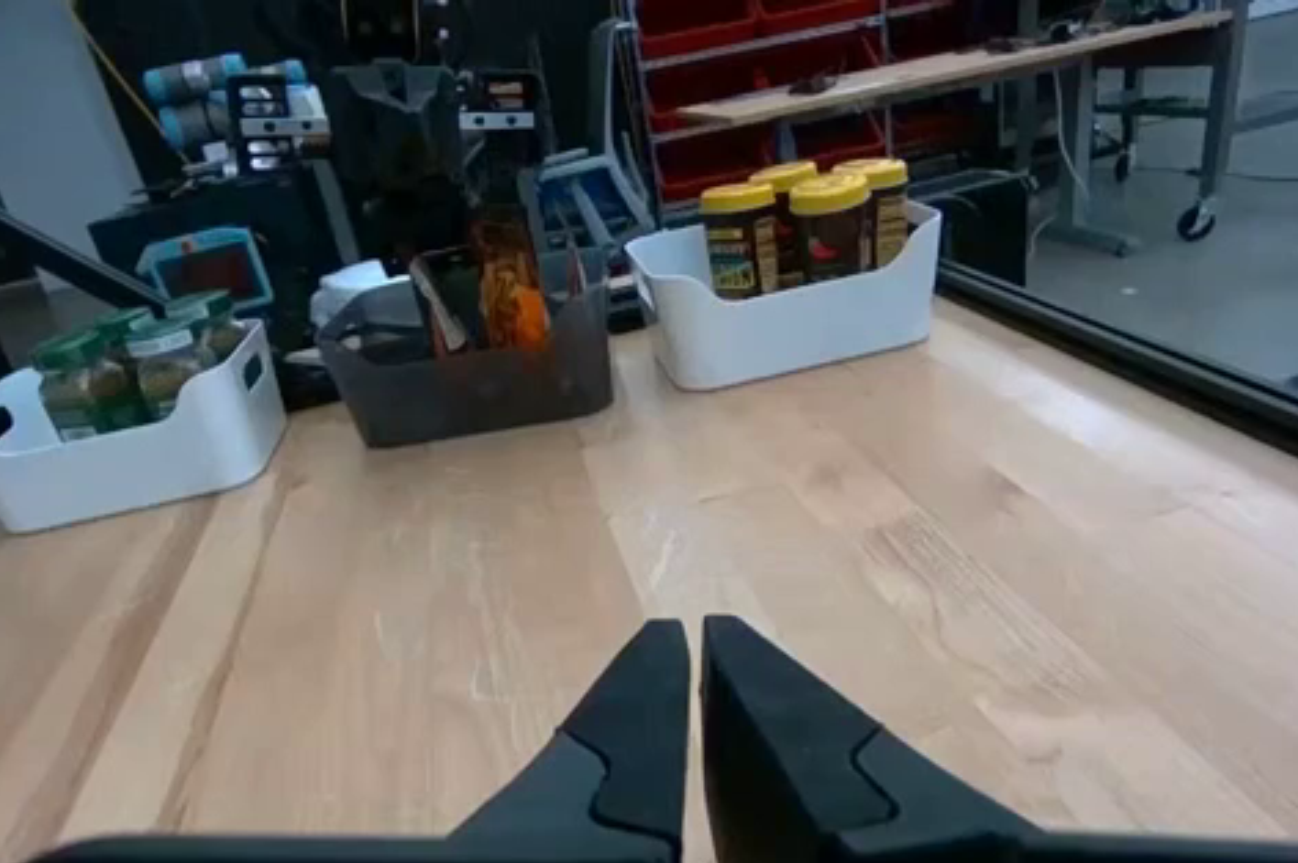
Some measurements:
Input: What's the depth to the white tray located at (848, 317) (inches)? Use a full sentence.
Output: Relative to the camera, the white tray located at (848, 317) sits at a depth of 22.8 in.
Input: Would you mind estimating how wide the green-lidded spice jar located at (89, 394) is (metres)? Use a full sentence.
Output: To fit around the green-lidded spice jar located at (89, 394), the fingers should spread 0.056 m.
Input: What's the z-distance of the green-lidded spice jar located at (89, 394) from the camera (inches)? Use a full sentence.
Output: The distance from the camera to the green-lidded spice jar located at (89, 394) is 22.9 in.
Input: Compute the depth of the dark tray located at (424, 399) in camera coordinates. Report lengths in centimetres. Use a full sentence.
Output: The camera sees the dark tray located at (424, 399) at a depth of 59.1 cm.
